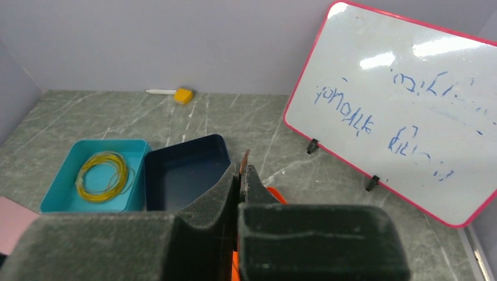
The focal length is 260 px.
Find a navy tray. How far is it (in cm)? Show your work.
Position in the image: (185, 166)
Opposite edges: (145, 186), (229, 162)
Apparent size = √((229 − 145)² + (186 − 162)²) = 87 px
Real size ≈ 19.1 cm
Distance from the camera = focal length × real size ÷ apparent size = 260 × 19.1 ÷ 87 = 57.1 cm
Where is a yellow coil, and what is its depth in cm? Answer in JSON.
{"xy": [109, 158], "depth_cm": 62.1}
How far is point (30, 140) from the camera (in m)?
0.688
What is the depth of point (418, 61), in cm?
45.2
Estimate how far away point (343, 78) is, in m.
0.537
